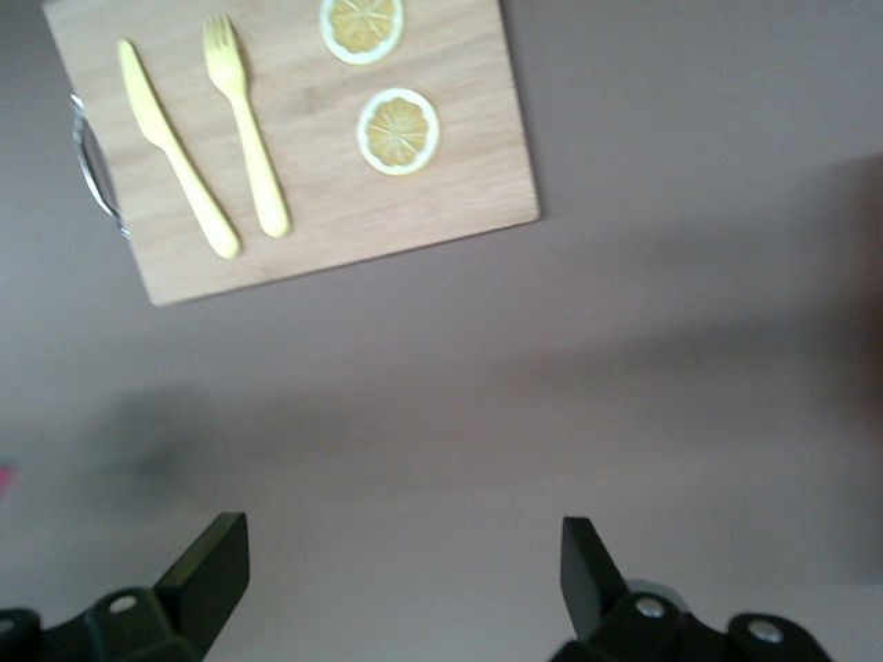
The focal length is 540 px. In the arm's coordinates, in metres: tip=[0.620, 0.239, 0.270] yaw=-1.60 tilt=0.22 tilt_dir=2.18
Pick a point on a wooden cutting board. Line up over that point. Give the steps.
Wooden cutting board: pixel (353, 213)
Spot straight below the gripper: (489, 325)
Error right in the picture: about -0.102 m
Error up in the picture: about 0.087 m
Picture right, in the arm's axes = (cos(yaw), sin(yaw)) = (cos(-1.60), sin(-1.60)) = (-0.029, -1.000)
Picture up, in the arm's axes = (-sin(yaw), cos(yaw)) = (1.000, -0.029)
Move = error right * picture right + error up * picture up = -0.102 * (-0.029, -1.000) + 0.087 * (1.000, -0.029) = (0.090, 0.099) m
Goal = tip + move = (0.620, 0.239) + (0.090, 0.099) = (0.710, 0.338) m
Length of the move = sqrt(0.090^2 + 0.099^2) = 0.134 m
Lined up before the move (within 0.02 m)? 0.134 >= 0.02, so no
